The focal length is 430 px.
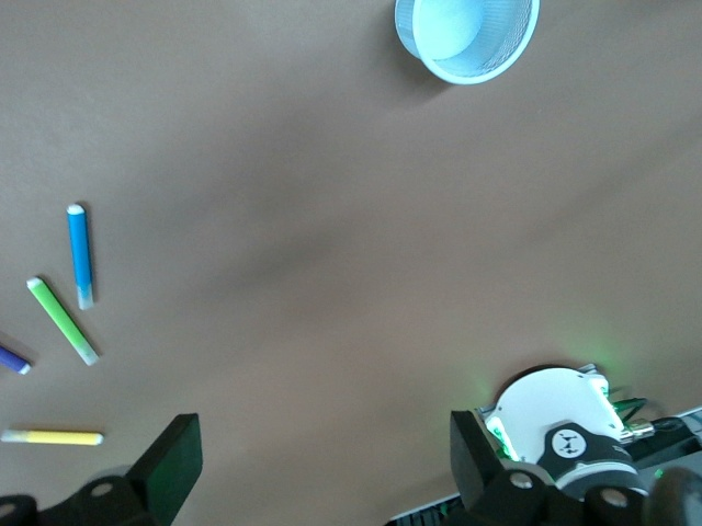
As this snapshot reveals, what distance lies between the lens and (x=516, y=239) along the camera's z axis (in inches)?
19.86

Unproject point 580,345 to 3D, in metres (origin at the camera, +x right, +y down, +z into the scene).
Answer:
(0.325, 0.116, 0.603)

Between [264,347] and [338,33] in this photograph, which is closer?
[338,33]

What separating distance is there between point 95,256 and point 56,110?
16.0cm

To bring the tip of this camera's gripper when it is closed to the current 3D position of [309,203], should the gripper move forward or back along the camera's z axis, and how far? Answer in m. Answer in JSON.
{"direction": "forward", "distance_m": 0.299}

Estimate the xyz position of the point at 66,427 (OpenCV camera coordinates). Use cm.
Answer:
(-42.2, 24.0, 61.8)

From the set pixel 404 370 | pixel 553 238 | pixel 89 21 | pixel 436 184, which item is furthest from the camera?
pixel 404 370

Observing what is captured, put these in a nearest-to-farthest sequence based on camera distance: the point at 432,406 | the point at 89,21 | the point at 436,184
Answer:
the point at 89,21, the point at 436,184, the point at 432,406

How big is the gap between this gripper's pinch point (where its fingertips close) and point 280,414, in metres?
0.508

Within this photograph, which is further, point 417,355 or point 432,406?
point 432,406

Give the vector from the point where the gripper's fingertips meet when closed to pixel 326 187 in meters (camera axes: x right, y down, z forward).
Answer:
(-0.018, -0.142, 0.291)

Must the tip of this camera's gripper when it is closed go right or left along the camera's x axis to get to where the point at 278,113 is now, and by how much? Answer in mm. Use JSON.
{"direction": "left", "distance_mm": 63}

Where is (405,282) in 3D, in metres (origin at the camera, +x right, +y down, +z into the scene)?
(0.064, 0.022, 0.525)

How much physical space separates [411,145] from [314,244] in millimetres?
155

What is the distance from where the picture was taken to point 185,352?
560mm

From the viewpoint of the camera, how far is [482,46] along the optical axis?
1.191 ft

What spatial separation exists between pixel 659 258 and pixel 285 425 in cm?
56.5

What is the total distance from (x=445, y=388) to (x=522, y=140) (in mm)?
367

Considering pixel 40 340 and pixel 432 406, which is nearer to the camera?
pixel 40 340

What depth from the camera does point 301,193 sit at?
1.498ft

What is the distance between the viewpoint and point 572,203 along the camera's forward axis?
48.4 centimetres

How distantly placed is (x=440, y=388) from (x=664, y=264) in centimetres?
33.8

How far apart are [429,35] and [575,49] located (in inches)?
5.65

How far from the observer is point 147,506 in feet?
0.371

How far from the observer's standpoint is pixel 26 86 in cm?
38.5

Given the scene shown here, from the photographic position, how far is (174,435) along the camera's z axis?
0.429 feet

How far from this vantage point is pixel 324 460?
697 mm
